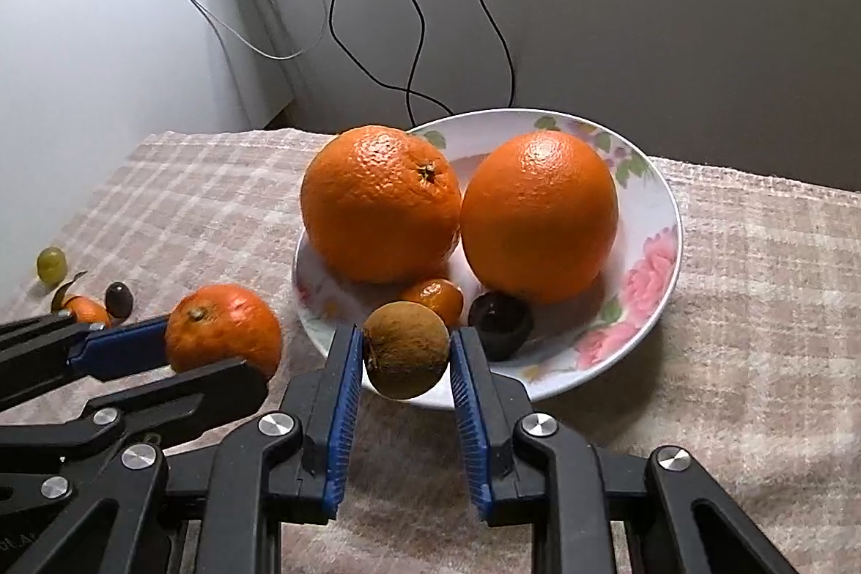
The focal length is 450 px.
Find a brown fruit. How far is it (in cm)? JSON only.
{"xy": [404, 360], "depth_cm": 11.7}
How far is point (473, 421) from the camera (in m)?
0.083
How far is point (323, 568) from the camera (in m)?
0.131
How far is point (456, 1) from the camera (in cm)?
49.3
